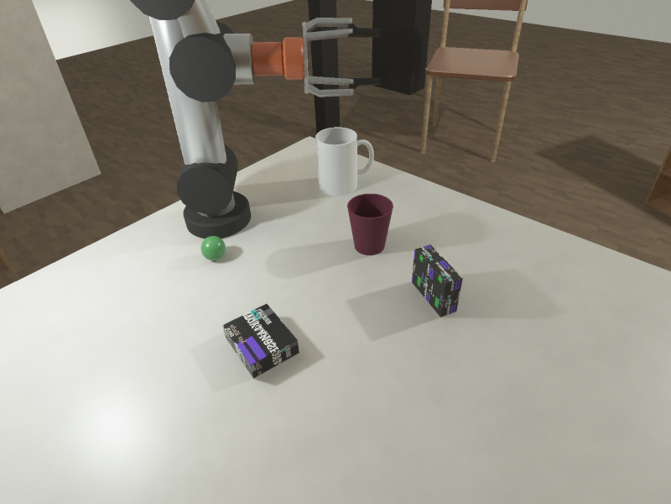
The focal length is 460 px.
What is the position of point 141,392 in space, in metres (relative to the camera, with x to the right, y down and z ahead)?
(-0.255, 0.185, 0.608)

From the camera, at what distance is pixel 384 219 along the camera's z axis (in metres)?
0.76

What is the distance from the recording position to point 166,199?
7.616 feet

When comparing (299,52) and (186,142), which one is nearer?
(299,52)

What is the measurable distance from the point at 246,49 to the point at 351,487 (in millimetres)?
606

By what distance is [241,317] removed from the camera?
26.25 inches

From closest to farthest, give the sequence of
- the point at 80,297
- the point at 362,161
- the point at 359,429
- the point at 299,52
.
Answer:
1. the point at 359,429
2. the point at 299,52
3. the point at 80,297
4. the point at 362,161

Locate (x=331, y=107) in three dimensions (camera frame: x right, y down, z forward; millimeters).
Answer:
(-22, -825, 2650)

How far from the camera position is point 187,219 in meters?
0.86

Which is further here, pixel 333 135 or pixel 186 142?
pixel 333 135

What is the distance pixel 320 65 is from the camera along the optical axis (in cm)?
247.0

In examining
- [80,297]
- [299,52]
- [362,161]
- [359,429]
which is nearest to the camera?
[359,429]

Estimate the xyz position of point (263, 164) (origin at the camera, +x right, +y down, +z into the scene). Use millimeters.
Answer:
(-168, -206, 1084)

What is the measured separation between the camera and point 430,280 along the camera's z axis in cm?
68.9

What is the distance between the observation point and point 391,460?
52.6 cm

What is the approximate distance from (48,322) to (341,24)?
0.65 m

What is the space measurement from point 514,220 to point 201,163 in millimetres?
582

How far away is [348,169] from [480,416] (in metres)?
0.54

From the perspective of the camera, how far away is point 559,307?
69.9 centimetres

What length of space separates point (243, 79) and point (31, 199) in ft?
7.00

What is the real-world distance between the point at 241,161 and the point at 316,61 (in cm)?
67.7

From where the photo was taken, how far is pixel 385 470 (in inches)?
20.36
